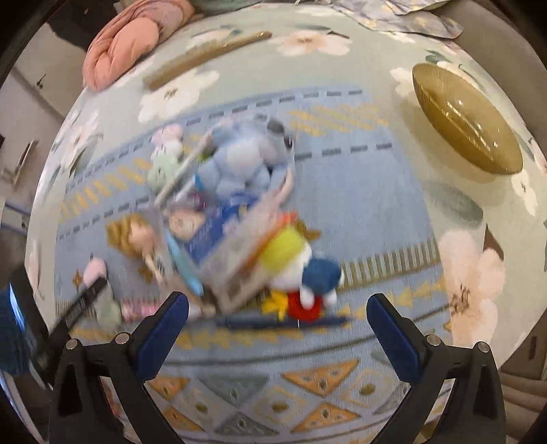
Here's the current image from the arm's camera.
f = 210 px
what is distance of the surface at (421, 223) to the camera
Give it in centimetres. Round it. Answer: 19 centimetres.
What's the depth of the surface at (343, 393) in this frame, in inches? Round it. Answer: 6 inches.
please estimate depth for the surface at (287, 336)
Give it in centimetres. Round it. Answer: 20 centimetres.
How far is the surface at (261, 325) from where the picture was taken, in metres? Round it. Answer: 0.20 metres.
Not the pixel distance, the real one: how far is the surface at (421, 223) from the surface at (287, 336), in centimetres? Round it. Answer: 18 centimetres.
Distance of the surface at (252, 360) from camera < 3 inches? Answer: No.
